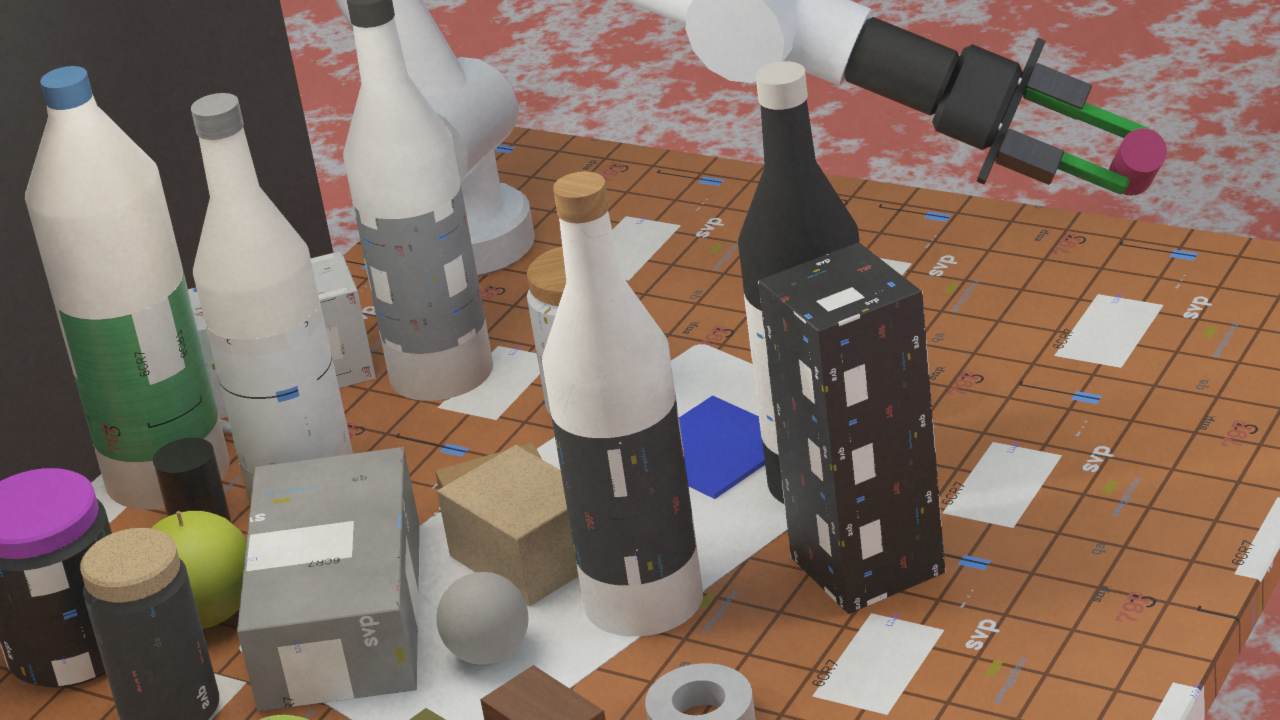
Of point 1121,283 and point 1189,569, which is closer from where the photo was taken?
point 1189,569

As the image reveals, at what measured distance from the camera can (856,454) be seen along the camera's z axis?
1680 millimetres

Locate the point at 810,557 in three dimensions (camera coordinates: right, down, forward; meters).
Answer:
(0.107, 0.124, 1.760)

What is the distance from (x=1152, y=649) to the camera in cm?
167.2

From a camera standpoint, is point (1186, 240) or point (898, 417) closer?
point (898, 417)

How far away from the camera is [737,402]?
76.69 inches

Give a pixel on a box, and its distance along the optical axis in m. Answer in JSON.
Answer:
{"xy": [512, 523], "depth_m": 1.766}

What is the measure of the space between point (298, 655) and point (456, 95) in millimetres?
540

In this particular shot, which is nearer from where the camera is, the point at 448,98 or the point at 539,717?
the point at 539,717

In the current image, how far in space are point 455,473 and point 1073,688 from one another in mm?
455

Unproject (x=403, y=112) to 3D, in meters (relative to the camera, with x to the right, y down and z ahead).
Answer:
(-0.160, -0.167, 1.896)

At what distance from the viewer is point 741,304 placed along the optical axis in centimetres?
205.8

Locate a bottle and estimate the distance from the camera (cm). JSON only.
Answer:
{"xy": [412, 222], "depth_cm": 192.2}

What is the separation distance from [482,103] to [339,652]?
54.1 cm

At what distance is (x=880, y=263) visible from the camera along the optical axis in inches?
66.05

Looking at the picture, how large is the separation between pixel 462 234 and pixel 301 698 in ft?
1.261

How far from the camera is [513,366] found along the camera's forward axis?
2.025m

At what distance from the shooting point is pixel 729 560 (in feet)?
5.893

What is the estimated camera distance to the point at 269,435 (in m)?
1.850
